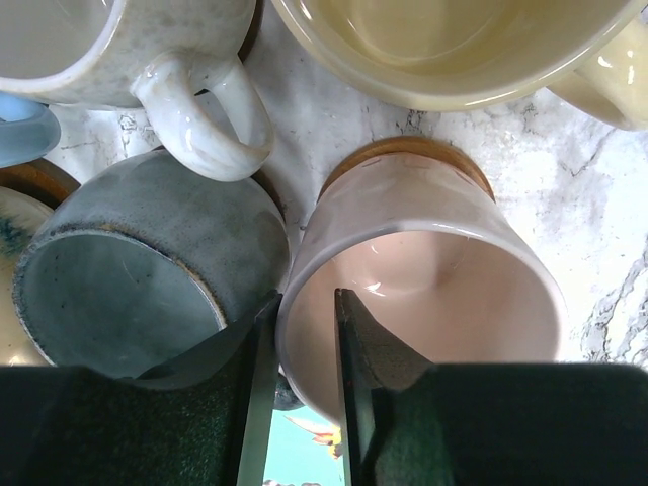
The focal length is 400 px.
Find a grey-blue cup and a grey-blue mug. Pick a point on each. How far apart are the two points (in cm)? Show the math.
Grey-blue cup: pixel (154, 230), depth: about 12.2 cm
Grey-blue mug: pixel (30, 131), depth: about 15.8 cm
Offset in the image plane: about 7.8 cm
Depth offset = 15.8 - 12.2 = 3.6 cm
Distance = sqrt(offset in the image plane^2 + depth offset^2) = sqrt(7.8^2 + 3.6^2) = 8.6 cm
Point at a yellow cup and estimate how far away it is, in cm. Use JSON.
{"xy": [421, 55], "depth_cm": 16.5}
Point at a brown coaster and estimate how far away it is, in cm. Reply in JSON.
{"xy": [419, 146], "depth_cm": 18.1}
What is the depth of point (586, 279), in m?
0.206
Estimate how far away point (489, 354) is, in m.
0.147
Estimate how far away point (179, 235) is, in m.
0.125
